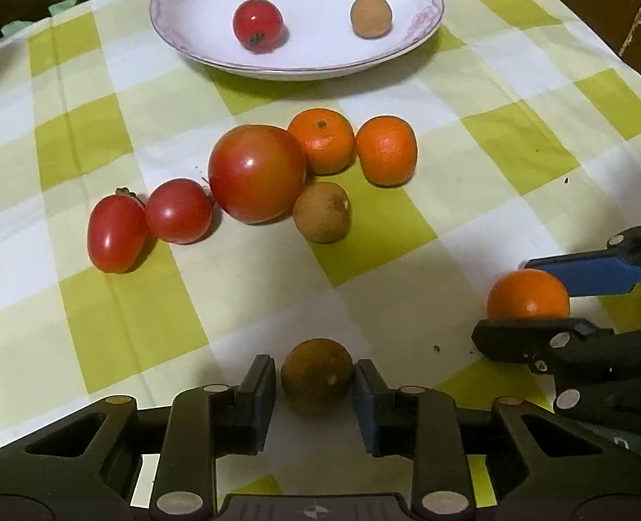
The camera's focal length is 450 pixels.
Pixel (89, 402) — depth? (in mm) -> ~157 mm
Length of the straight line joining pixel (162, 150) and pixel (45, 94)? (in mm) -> ~110 mm
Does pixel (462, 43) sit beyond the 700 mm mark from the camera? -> nope
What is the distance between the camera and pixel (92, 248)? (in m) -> ~0.172 m
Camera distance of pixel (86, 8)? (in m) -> ~0.280 m
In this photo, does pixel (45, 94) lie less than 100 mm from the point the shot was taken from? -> nope
